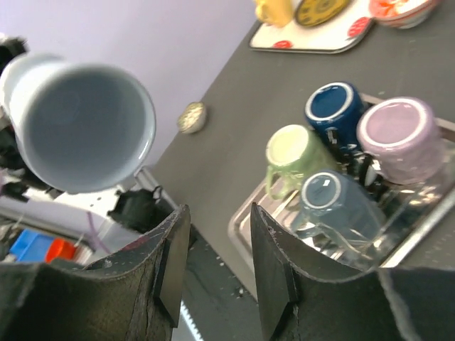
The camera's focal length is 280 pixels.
**As seen from the camera, a string stretched from the gripper to the dark blue mug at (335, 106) would run in which direction, right or left?**
Right.

**If the gripper moves right in the camera's view, relative to the dark blue mug is it heading away from it or toward it?**
Toward it.

